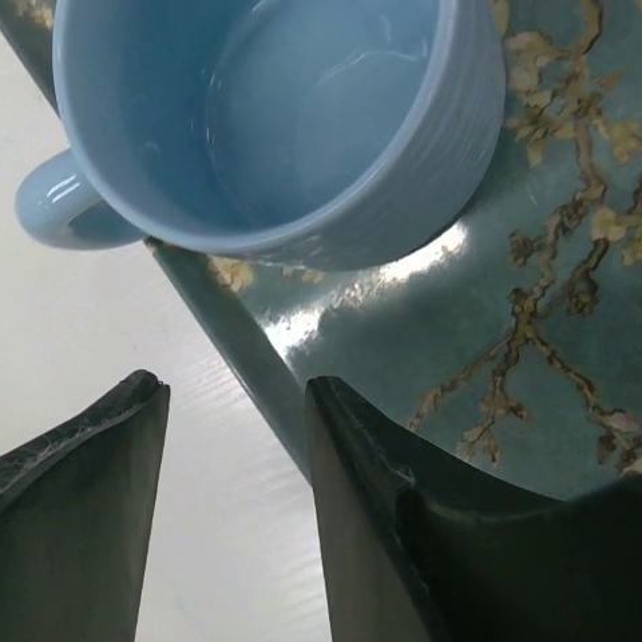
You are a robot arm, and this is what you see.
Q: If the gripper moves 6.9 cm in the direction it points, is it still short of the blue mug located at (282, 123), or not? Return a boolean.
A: True
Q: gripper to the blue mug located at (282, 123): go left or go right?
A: Right
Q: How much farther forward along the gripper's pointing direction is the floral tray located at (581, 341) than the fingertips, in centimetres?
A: 2.3 cm
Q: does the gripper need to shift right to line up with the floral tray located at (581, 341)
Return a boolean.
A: True
